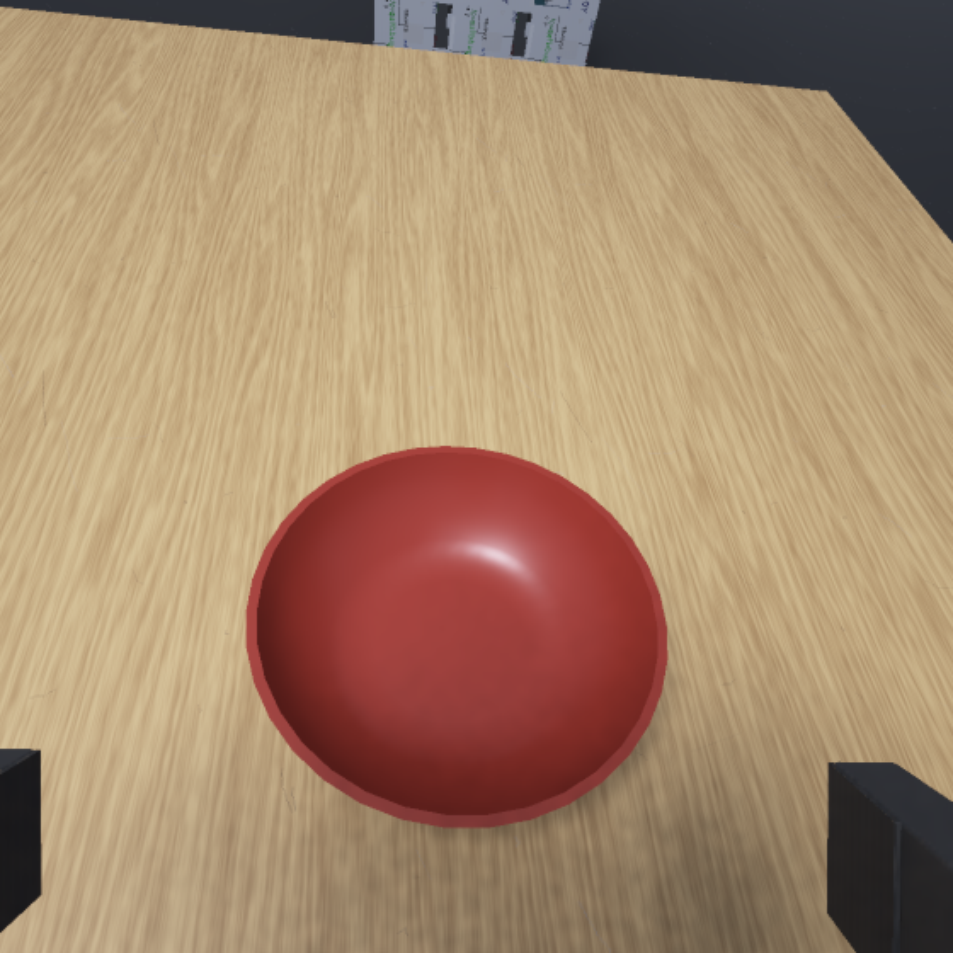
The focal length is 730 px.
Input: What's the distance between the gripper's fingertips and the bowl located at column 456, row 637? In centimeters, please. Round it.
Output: Looks like 14 cm.
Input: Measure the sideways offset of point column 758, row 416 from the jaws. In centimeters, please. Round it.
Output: Roughly 13 cm right for point column 758, row 416.
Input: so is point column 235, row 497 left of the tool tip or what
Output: Yes.
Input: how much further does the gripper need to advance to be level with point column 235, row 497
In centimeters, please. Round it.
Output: Roughly 17 cm.
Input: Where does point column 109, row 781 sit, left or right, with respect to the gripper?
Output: Left for point column 109, row 781.
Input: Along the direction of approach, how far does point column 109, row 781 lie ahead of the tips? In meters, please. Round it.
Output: It's 0.10 m.
